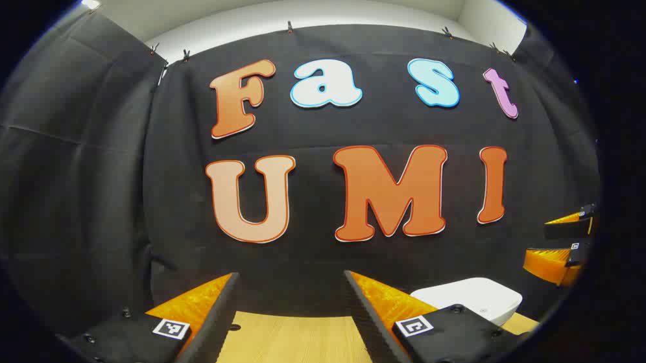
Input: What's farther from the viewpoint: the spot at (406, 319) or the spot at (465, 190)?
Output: The spot at (465, 190).
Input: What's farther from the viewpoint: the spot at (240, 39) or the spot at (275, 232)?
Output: The spot at (240, 39).
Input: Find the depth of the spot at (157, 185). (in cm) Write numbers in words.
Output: Fifty-eight centimetres.
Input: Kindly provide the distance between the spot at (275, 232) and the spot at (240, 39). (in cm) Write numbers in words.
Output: Ninety-seven centimetres.
